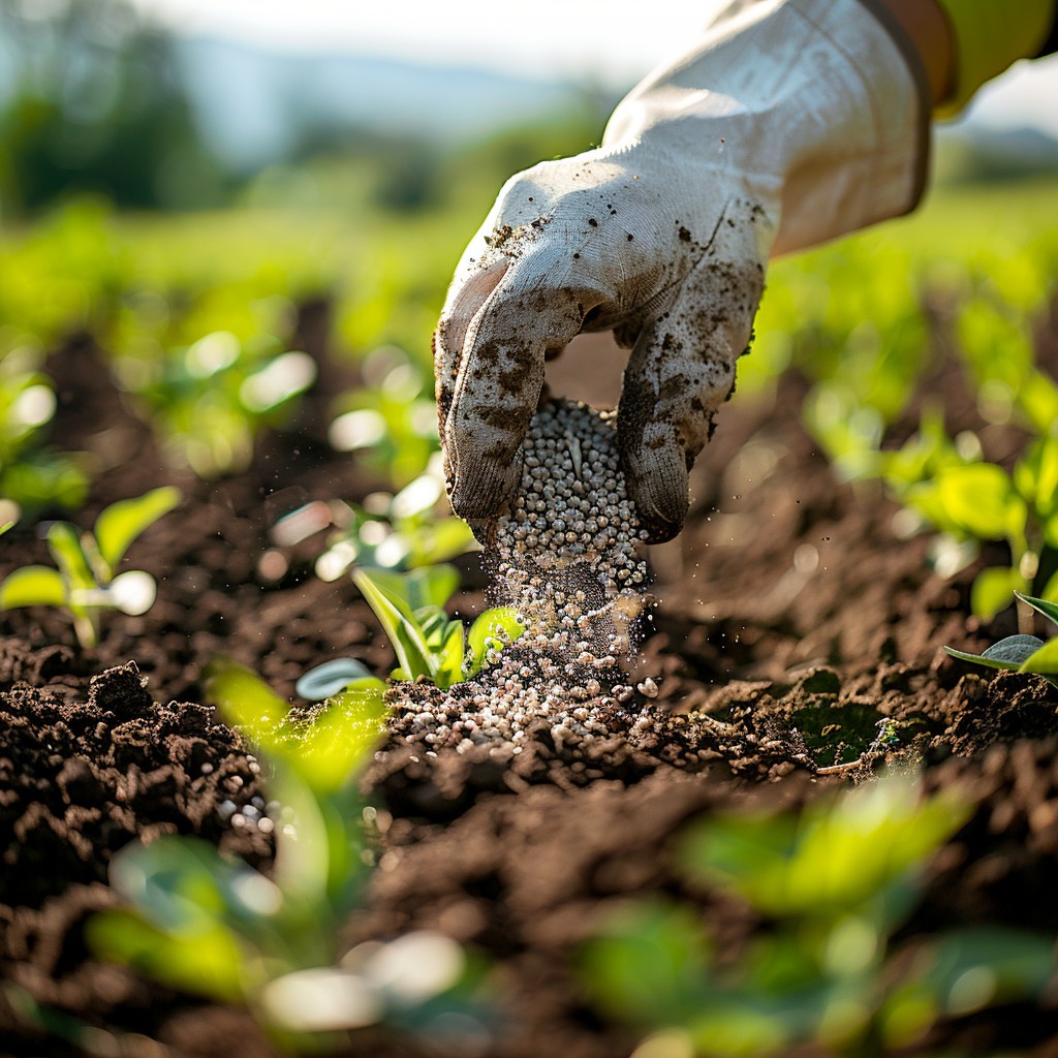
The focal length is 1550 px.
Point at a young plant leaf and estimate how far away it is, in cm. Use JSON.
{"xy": [397, 626], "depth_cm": 47.9}
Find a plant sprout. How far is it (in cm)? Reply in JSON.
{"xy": [293, 899], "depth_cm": 33.9}
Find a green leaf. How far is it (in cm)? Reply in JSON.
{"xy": [830, 851], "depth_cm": 32.8}
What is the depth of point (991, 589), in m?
0.521
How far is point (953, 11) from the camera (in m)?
0.560
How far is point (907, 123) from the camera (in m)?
0.561
